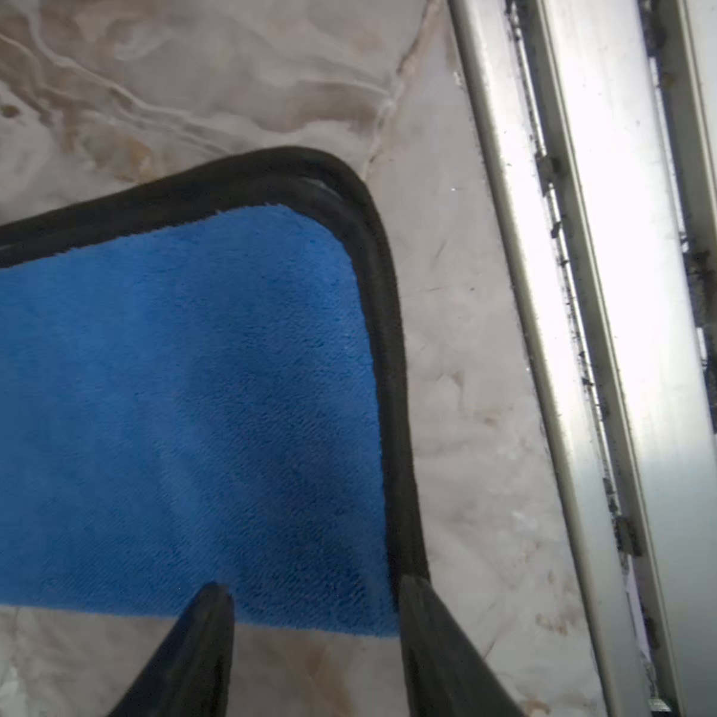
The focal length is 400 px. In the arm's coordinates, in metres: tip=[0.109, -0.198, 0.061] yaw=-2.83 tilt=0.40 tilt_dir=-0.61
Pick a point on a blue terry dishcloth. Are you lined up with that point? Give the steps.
Blue terry dishcloth: at (143, 384)
Going straight down, the gripper lands at: (352, 503)
Gap right in the picture ≈ -0.078 m
Gap up in the picture ≈ 0.037 m
Picture right, in the arm's axes = (cos(yaw), sin(yaw)) = (cos(-2.83), sin(-2.83)) = (-0.952, -0.307)
Picture up, in the arm's axes = (-sin(yaw), cos(yaw)) = (0.307, -0.952)
Move = gap right * picture right + gap up * picture up = -0.078 * (-0.952, -0.307) + 0.037 * (0.307, -0.952) = (0.086, -0.011) m
Goal = tip + move = (0.109, -0.198) + (0.086, -0.011) = (0.195, -0.209) m
Length of the move = sqrt(0.086^2 + (-0.011)^2) = 0.087 m
Lined up (within 0.02 m)? 0.087 >= 0.02, so no
